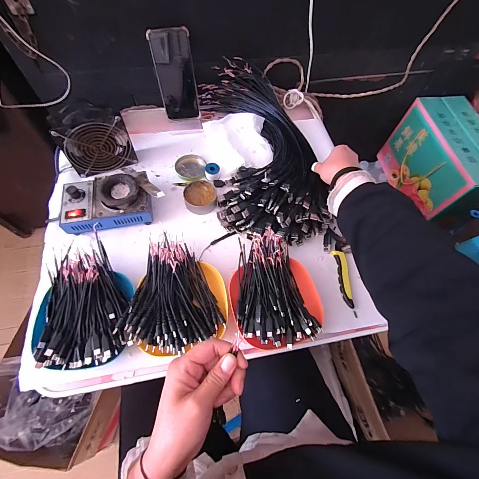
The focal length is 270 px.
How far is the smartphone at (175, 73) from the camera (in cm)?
56.4
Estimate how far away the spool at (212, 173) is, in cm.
55.4
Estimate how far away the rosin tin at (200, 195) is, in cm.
52.6
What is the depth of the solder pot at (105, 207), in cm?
49.1
